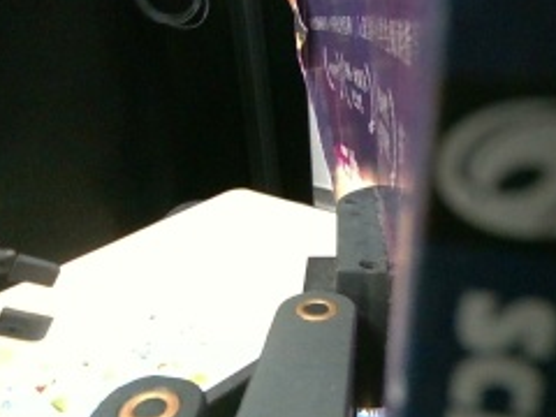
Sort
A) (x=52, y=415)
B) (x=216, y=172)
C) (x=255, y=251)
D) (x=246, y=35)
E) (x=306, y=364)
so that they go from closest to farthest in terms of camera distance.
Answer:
(x=306, y=364) < (x=52, y=415) < (x=255, y=251) < (x=246, y=35) < (x=216, y=172)

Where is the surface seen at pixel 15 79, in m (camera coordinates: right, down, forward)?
(-0.698, -0.348, 1.461)

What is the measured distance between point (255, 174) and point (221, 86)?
1.117ft

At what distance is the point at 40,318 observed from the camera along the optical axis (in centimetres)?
44.9

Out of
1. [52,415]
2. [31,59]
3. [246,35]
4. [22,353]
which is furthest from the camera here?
[246,35]

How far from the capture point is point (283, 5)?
5.370 feet

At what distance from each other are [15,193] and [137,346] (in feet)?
4.043

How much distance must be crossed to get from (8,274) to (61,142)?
1193mm

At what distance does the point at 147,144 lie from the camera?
5.992ft

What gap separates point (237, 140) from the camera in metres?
1.908

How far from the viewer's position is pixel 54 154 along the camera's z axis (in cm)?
160.2

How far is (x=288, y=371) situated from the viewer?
0.062 m

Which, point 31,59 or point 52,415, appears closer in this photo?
point 52,415

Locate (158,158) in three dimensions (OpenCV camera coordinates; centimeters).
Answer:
(-41.6, -17.9, 187.6)

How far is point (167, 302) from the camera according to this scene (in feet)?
1.875

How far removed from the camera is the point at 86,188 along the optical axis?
171.5cm

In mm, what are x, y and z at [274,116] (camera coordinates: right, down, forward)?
(-6, -331, 1832)

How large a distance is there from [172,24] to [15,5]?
43.4 centimetres

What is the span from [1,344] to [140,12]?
4.351ft

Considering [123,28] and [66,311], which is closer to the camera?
[66,311]

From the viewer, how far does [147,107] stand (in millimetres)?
1775

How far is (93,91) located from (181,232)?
1.064 m

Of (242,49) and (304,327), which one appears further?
(242,49)
